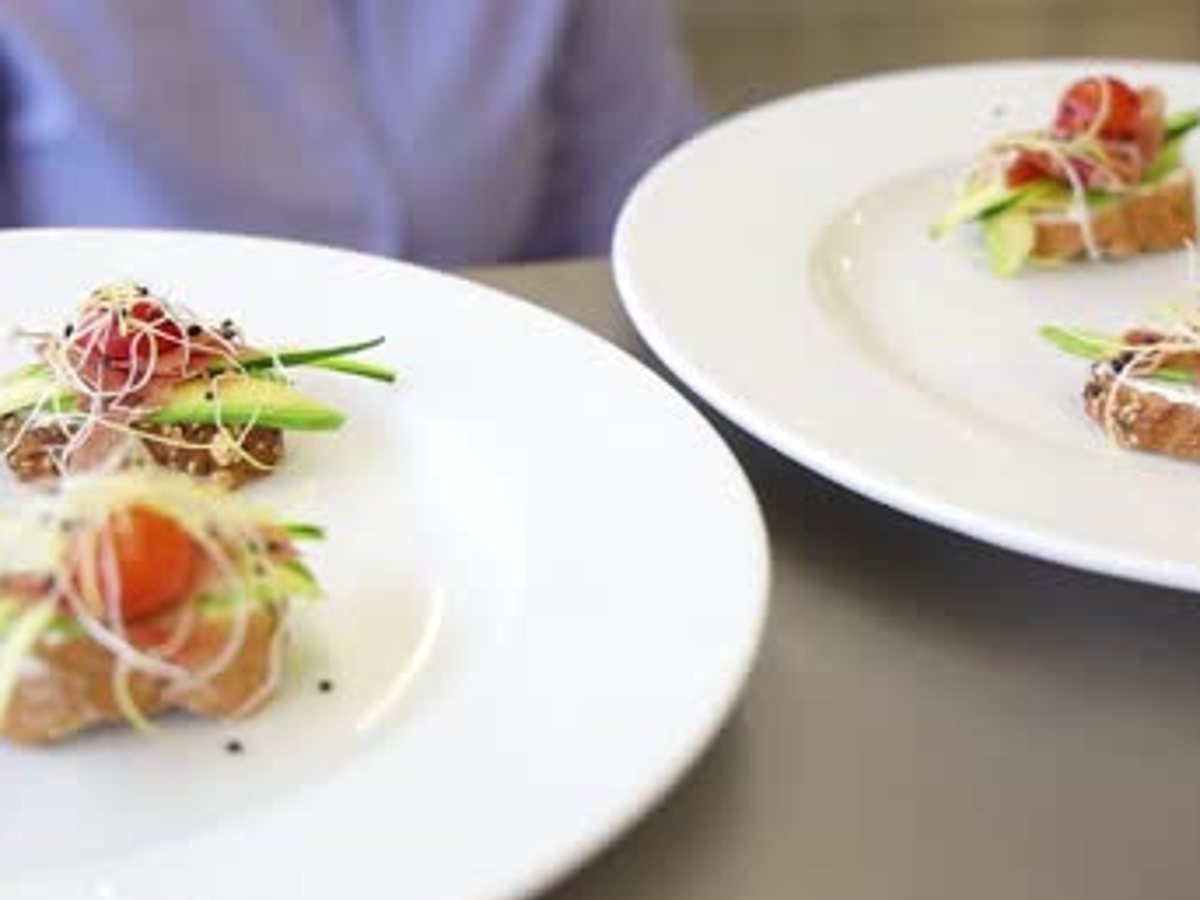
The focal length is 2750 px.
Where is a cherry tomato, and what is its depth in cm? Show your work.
Pixel: (134, 565)
Opposite edges: (71, 572), (197, 555)
Size in the image = √((197 - 71)² + (572 - 555)²) = 127 px
Actual size ≈ 2.3 cm
Distance from the camera = focal length × actual size / size in the image = 2750 × 2.3 / 127 = 49.8 cm
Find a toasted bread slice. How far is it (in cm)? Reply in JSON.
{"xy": [96, 684], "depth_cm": 49.7}
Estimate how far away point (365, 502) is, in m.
0.581
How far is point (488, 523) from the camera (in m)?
0.563
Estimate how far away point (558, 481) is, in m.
0.563
